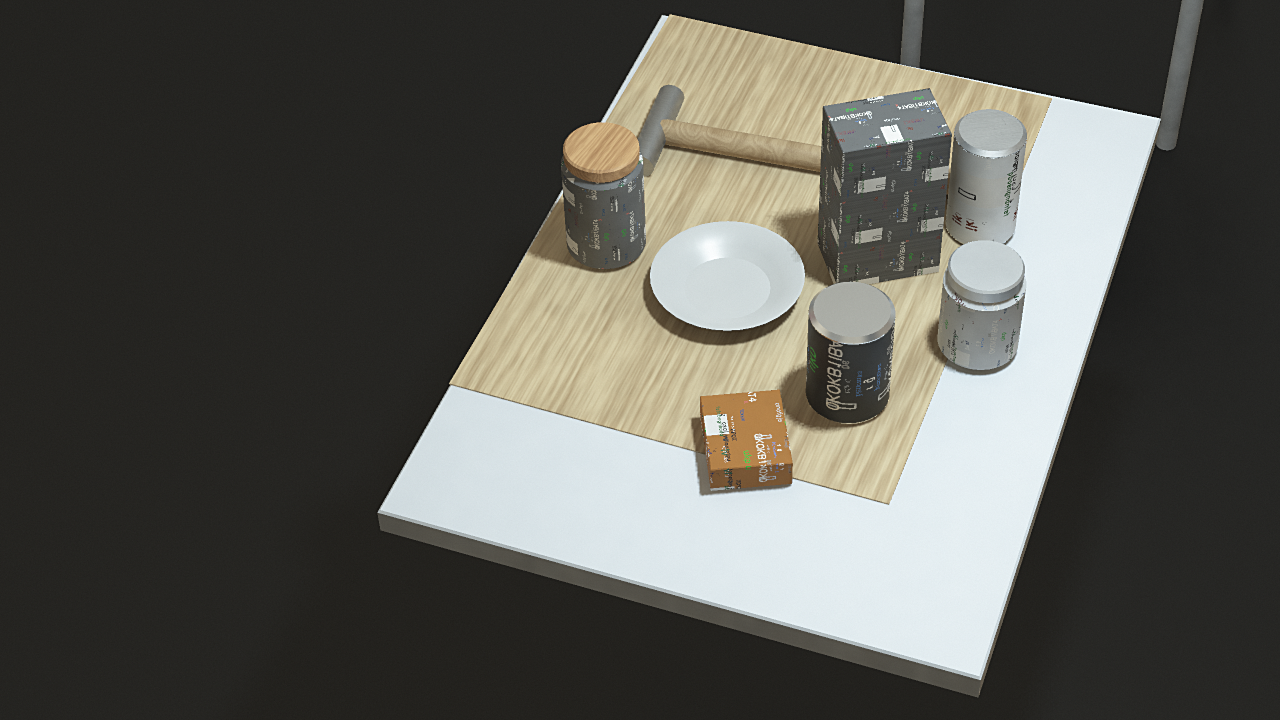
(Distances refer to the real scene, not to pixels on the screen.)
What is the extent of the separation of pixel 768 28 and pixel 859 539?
161.2 cm

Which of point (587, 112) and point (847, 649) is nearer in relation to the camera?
point (847, 649)

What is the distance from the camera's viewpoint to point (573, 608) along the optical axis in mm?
2644

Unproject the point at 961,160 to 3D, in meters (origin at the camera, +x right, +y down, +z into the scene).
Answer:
(0.293, -0.182, 2.056)

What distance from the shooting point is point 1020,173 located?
2.07m

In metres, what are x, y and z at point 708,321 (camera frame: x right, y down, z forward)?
(0.062, -0.035, 2.051)

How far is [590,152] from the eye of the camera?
2.04 meters

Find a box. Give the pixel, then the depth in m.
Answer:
(745, 440), 1.931 m

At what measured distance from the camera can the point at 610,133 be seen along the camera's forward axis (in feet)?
6.76

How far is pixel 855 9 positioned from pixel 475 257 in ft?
2.47

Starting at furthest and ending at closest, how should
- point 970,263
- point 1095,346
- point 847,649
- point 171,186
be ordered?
1. point 171,186
2. point 1095,346
3. point 970,263
4. point 847,649

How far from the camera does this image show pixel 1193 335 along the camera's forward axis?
2.91 metres

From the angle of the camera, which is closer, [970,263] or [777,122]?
[970,263]

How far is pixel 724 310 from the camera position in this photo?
2.07 metres

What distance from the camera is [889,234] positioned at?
2.05 metres

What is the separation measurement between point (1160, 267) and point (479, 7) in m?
1.11

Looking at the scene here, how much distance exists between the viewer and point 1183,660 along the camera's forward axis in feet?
8.43

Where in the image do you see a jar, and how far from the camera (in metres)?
(982, 305), 1.955 metres

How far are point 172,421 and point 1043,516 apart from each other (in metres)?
1.10
